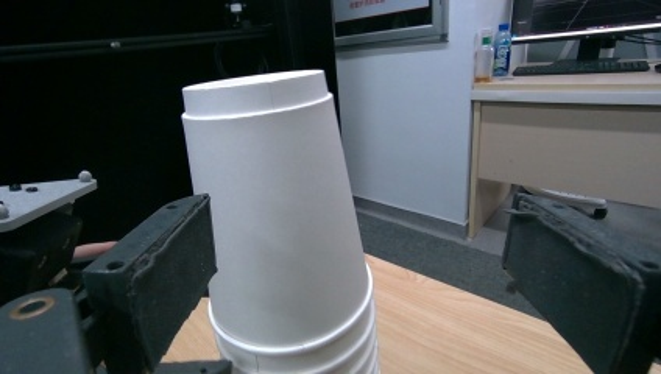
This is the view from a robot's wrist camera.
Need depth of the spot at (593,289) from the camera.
Roughly 0.066 m
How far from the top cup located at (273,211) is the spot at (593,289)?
Roughly 0.100 m
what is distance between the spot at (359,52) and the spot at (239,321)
Roughly 1.693 m
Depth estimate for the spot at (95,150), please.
Roughly 1.107 m
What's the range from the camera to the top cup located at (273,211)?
Roughly 0.132 m
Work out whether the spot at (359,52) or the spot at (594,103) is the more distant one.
The spot at (359,52)
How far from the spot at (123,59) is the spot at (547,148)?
Roughly 1.547 m
